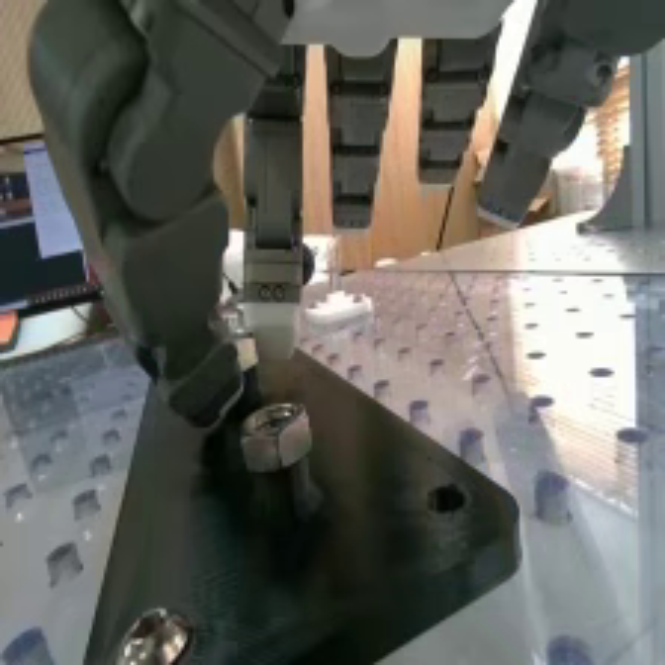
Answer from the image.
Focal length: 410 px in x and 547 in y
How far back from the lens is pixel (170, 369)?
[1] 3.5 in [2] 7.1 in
1
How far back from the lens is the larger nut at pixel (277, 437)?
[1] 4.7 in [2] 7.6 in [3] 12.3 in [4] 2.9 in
4
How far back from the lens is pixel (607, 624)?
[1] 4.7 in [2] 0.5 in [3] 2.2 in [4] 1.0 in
3
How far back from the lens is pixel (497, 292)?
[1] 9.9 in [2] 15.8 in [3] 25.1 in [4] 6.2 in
1
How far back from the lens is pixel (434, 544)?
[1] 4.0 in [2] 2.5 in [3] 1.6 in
2
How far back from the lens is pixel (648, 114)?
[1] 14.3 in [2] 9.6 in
1
